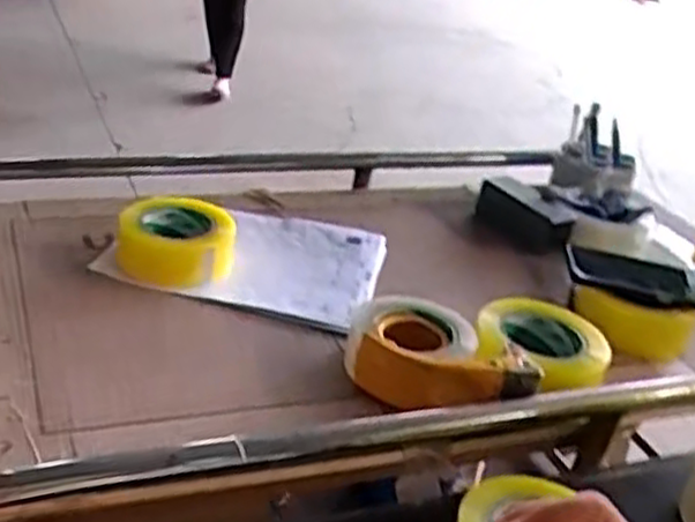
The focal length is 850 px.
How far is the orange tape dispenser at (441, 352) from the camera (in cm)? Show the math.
Endpoints: (347, 335), (537, 391)
Actual span ≈ 18.8 cm
Span in pixels = √((537 - 347)² + (391 - 335)²) = 198 px
Distance = focal length × actual span / span in pixels = 850 × 18.8 / 198 = 80.7 cm
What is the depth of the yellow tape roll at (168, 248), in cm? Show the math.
Endpoints: (114, 242), (235, 242)
Actual span ≈ 13.5 cm
Span in pixels = 235 - 114 = 121 px
Distance = focal length × actual span / span in pixels = 850 × 13.5 / 121 = 94.8 cm
